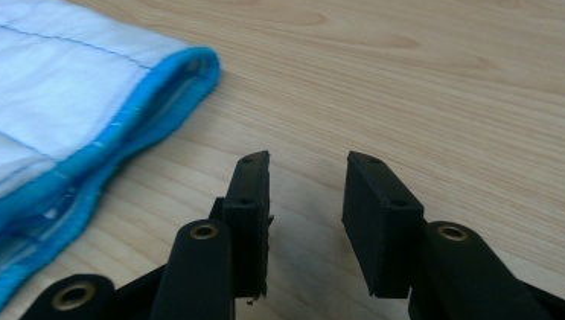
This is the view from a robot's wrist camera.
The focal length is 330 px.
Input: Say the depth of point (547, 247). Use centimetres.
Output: ~11 cm
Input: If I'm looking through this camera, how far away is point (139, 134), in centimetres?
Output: ~13 cm
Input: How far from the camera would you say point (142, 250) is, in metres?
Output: ~0.11 m
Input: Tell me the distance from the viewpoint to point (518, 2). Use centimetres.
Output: ~19 cm
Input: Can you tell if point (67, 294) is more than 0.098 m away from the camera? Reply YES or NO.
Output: NO
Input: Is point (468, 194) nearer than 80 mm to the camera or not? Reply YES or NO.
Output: NO
